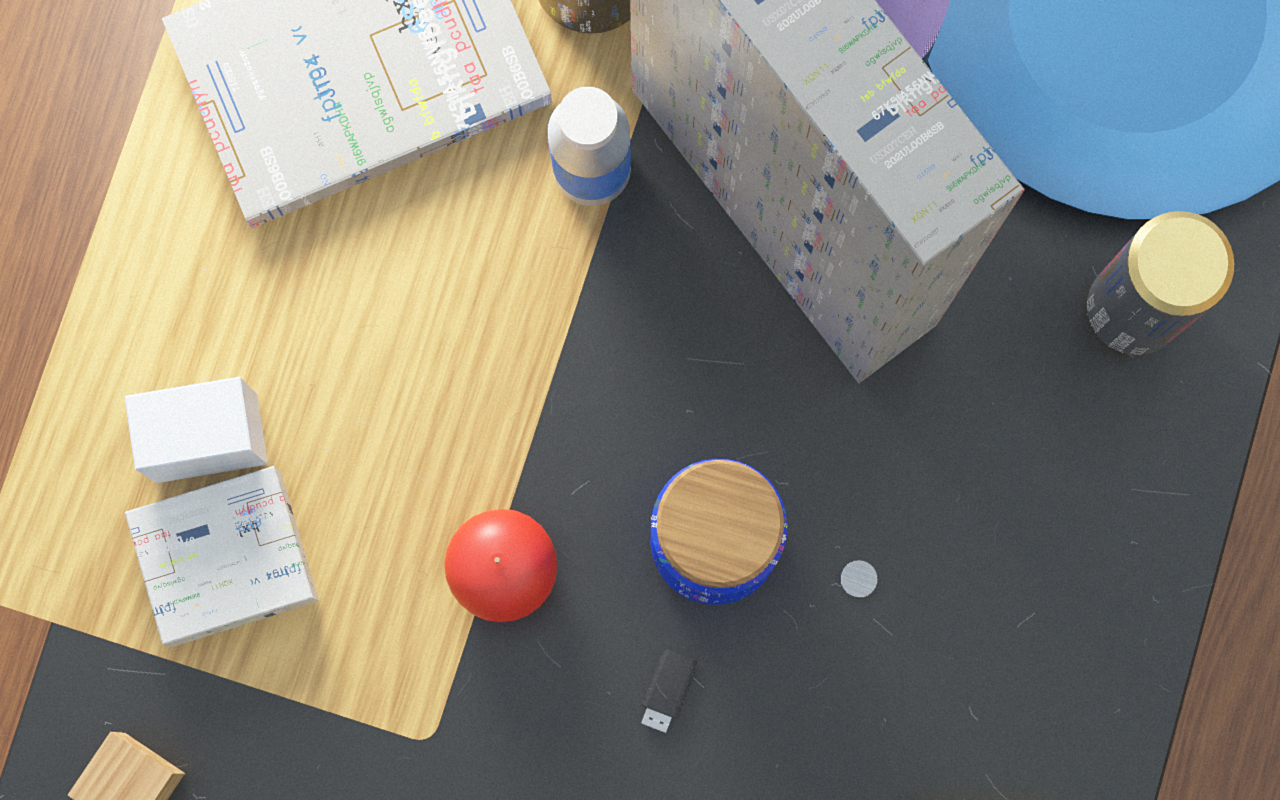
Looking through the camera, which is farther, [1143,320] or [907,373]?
[907,373]

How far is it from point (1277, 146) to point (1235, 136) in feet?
0.08

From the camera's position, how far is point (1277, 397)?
2146 millimetres

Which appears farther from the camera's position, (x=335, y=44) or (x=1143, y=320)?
(x=335, y=44)

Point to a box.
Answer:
(221, 557)

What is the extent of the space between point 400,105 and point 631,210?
5.46 inches

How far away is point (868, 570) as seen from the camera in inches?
56.95

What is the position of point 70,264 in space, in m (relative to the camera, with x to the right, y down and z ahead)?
(-0.460, -0.109, 2.162)

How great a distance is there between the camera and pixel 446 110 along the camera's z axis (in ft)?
4.80

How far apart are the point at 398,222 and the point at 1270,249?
0.48m

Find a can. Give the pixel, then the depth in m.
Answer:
(1160, 283), 1.334 m

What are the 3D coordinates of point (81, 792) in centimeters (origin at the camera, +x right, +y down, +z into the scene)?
(-29.0, 20.4, 139.3)

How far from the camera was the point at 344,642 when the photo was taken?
1.44m

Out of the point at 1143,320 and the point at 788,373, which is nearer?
the point at 1143,320

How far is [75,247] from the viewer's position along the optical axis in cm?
216.4

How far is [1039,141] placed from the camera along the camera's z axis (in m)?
1.47

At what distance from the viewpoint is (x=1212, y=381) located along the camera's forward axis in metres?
1.46

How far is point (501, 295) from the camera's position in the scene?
146.9cm

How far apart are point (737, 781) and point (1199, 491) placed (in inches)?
11.65
